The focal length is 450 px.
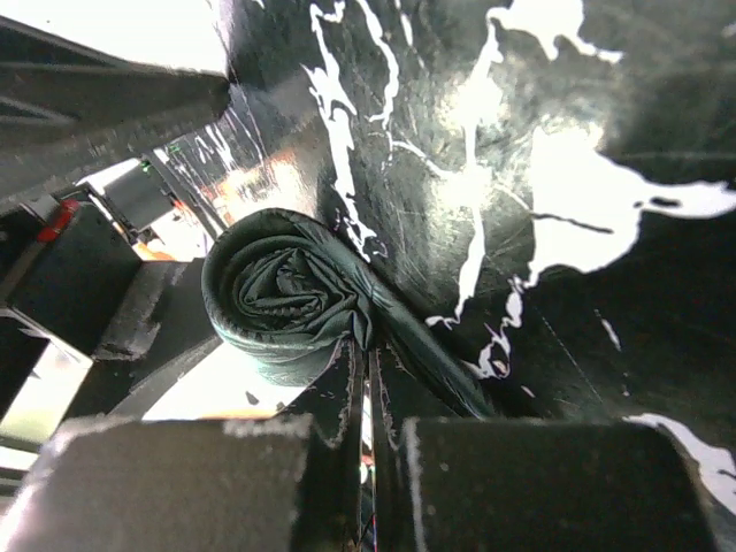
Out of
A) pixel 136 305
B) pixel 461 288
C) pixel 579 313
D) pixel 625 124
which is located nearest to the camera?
pixel 625 124

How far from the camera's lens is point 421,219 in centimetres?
7.9

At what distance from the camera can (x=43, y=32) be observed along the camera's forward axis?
11.3 centimetres

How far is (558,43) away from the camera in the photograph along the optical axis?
3.8 cm

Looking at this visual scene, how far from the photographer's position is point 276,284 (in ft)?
0.468

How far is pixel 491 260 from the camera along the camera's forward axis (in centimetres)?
6.9

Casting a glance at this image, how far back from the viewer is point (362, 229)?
0.353 feet

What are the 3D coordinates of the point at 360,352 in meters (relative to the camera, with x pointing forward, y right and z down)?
(0.122, -0.003, 0.019)

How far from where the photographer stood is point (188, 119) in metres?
0.109

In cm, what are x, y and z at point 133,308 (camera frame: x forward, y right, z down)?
(18.7, -10.0, 1.2)

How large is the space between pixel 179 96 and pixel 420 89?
0.247ft

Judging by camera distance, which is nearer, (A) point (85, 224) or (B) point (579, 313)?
(B) point (579, 313)

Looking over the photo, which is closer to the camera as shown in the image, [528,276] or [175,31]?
[528,276]

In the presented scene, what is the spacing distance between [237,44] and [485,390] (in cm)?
9.6

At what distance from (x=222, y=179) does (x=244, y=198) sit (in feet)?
0.083

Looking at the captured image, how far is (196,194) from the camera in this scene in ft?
1.355

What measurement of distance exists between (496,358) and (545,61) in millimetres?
64
